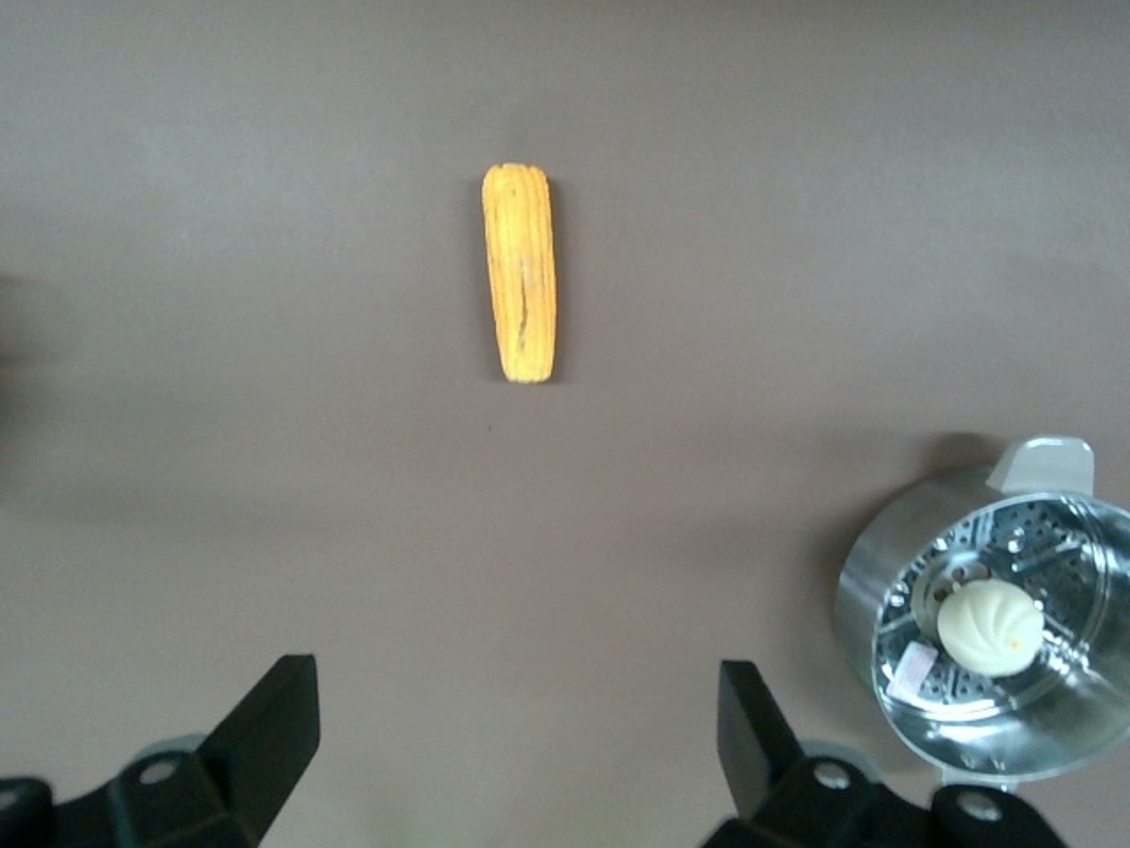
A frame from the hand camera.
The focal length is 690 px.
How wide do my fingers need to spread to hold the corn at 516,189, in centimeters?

About 4.5 centimeters.

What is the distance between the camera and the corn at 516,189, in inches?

About 18.5 inches.

